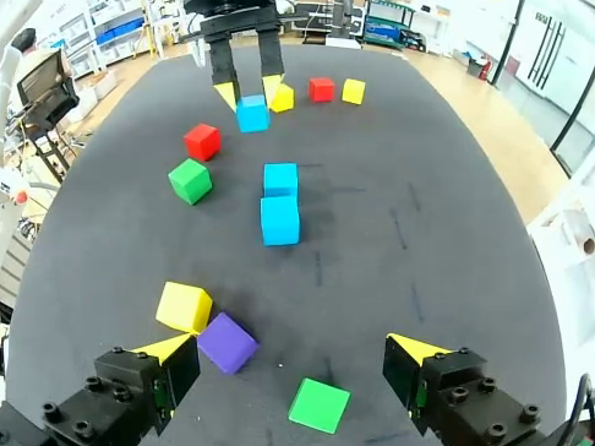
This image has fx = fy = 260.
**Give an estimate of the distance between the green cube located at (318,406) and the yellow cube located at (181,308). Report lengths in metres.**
I'd say 0.111 metres.

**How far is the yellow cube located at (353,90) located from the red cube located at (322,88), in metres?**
The distance is about 0.049 metres.

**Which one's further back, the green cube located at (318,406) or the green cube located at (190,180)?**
That would be the green cube located at (190,180).

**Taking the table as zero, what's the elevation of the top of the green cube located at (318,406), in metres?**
Its top is 0.031 metres up.

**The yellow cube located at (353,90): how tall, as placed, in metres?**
It stands 0.030 metres high.

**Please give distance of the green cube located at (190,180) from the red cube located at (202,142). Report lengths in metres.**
I get 0.063 metres.

